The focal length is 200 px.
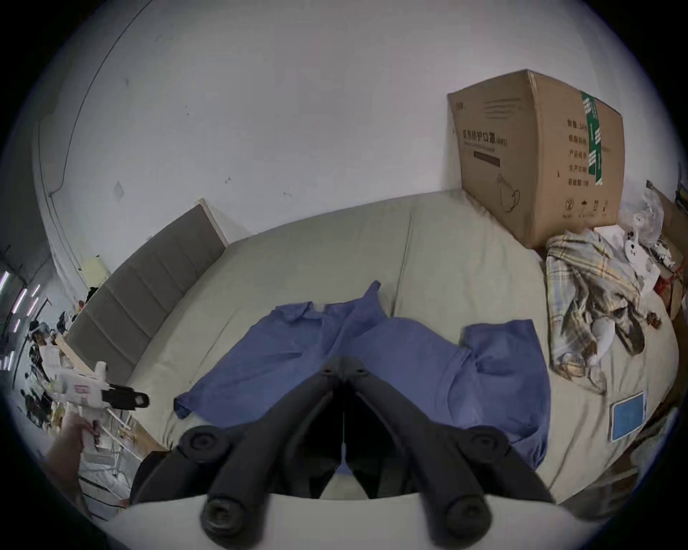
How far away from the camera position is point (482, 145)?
0.540 metres

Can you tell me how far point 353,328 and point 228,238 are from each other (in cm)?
126.6

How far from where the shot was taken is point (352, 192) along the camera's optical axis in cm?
101.5

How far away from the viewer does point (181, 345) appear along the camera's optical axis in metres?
0.548

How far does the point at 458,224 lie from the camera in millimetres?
622

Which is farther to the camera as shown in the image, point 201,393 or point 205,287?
point 205,287

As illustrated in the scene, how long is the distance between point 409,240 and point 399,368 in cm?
44.1

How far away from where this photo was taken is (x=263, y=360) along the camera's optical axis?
0.414 meters

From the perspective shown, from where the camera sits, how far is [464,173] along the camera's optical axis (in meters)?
0.813

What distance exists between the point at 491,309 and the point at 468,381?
0.175 m

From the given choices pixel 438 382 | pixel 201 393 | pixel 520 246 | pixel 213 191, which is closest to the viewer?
pixel 438 382

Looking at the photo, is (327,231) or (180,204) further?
(180,204)

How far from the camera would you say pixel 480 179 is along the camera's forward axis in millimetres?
654

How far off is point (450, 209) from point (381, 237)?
13.12 inches

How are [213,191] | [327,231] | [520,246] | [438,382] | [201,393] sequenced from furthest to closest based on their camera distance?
[213,191] → [327,231] → [520,246] → [201,393] → [438,382]

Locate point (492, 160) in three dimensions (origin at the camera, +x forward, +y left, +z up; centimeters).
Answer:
(51.4, -52.1, 40.3)

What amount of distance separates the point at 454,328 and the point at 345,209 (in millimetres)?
854

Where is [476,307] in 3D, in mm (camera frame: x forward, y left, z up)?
(361, -276, -68)

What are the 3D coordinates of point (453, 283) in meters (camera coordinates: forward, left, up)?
(0.434, -0.258, -0.018)

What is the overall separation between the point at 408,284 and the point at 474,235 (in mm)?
305

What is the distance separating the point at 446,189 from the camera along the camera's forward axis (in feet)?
3.042

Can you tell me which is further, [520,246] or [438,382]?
[520,246]

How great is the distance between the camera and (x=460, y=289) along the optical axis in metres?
0.414
